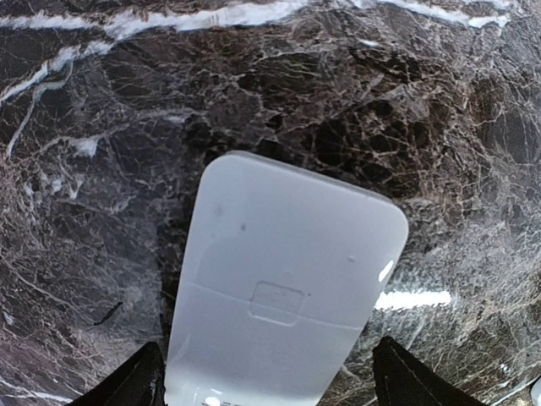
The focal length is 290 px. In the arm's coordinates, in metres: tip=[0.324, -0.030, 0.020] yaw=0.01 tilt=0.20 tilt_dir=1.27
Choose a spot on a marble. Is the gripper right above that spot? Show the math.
Marble: pixel (407, 101)
Going straight down, the gripper lands at: (270, 357)
Error right in the picture ≈ 0.045 m
Error up in the picture ≈ 0.087 m
Picture right, in the arm's axes = (cos(yaw), sin(yaw)) = (cos(0.01), sin(0.01)) = (1.000, 0.010)
Picture up, in the arm's axes = (-sin(yaw), cos(yaw)) = (-0.010, 1.000)
Move = error right × picture right + error up × picture up = 0.045 × (1.000, 0.010) + 0.087 × (-0.010, 1.000) = (0.044, 0.087) m
New position = tip + move = (0.324, -0.030) + (0.044, 0.087) = (0.368, 0.057) m
Distance to move = √(0.044² + 0.087²) = 0.097 m
Lined up (within 0.02 m)? 0.097 ≥ 0.02, so no
